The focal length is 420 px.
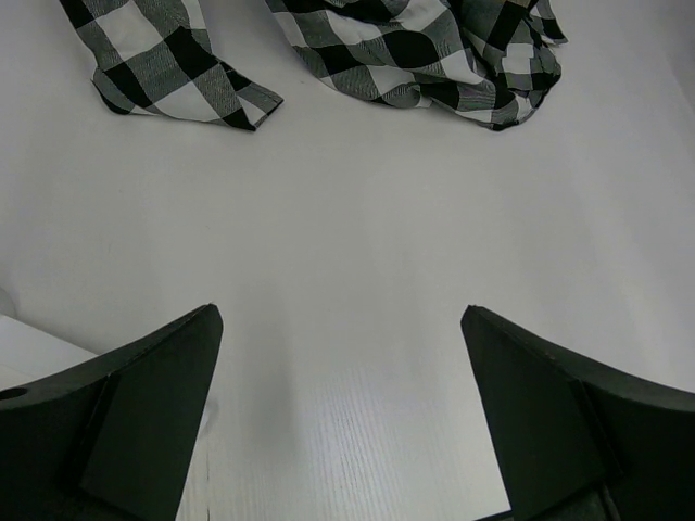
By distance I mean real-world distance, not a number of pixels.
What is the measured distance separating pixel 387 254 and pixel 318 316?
0.288 ft

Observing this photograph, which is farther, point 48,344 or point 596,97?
point 596,97

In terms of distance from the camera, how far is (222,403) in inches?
12.55

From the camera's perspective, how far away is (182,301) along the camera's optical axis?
33.9cm

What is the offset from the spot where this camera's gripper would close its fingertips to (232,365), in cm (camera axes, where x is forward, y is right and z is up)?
(18.1, -8.9, -5.9)

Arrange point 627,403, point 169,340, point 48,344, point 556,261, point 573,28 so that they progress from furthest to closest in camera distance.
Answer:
point 573,28
point 556,261
point 48,344
point 169,340
point 627,403

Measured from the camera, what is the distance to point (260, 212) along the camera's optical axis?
1.247 feet

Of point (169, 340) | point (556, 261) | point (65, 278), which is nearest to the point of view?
point (169, 340)

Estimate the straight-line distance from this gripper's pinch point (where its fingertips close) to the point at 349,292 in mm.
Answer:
222

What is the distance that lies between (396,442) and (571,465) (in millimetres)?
274

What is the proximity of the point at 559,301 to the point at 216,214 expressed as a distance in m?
0.336

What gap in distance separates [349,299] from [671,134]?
1.617 feet

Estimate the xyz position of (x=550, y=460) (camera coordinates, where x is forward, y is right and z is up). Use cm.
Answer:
(9.0, 4.3, -4.2)

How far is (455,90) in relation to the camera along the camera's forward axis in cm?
42.5

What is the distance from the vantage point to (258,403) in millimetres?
324

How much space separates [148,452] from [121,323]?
10.33 inches

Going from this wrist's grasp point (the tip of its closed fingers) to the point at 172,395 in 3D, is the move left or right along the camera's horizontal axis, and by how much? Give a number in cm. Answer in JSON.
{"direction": "left", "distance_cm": 4.4}

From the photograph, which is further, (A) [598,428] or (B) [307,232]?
(B) [307,232]

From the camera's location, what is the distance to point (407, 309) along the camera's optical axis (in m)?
0.377

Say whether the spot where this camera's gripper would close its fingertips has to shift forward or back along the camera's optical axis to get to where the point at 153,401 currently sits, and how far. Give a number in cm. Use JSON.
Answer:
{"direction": "back", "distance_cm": 5.1}

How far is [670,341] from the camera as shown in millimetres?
425

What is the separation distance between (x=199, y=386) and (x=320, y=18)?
35.9 centimetres

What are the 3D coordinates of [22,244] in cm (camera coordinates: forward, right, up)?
(32.9, -25.7, 1.5)

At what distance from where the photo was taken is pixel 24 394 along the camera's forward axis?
7.3 centimetres

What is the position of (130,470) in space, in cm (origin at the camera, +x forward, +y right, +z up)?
(8.8, -4.6, -4.3)

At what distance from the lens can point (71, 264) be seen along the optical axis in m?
0.331

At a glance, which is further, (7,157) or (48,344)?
(7,157)
